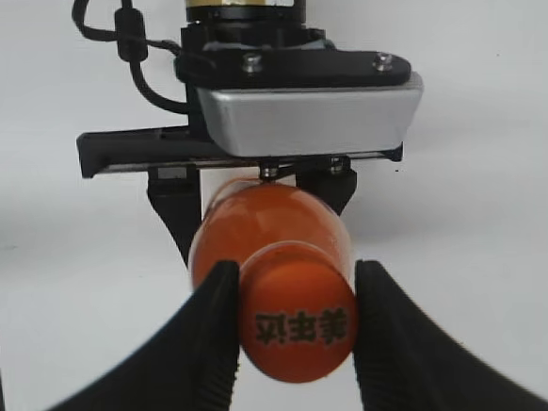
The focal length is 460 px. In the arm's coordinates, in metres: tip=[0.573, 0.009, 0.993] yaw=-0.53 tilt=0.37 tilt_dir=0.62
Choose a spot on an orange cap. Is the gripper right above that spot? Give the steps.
Orange cap: at (297, 324)
Going straight down, the gripper lands at: (299, 297)
Gap right in the image ≈ -0.003 m
Gap up in the image ≈ -0.002 m
Image right, in the arm's axes = (cos(yaw), sin(yaw)) = (cos(-0.53), sin(-0.53)) = (0.863, -0.506)
Image up, in the arm's axes = (-sin(yaw), cos(yaw)) = (0.506, 0.863)
Move = gap right × image right + gap up × image up = -0.003 × (0.863, -0.506) + (-0.002) × (0.506, 0.863) = (-0.004, 0.000) m
Goal = tip + move = (0.573, 0.009) + (-0.004, 0.000) = (0.569, 0.009) m
Distance to move = √((-0.004)² + 0.000²) = 0.004 m
Lined up (within 0.02 m)? 0.004 < 0.02, so yes
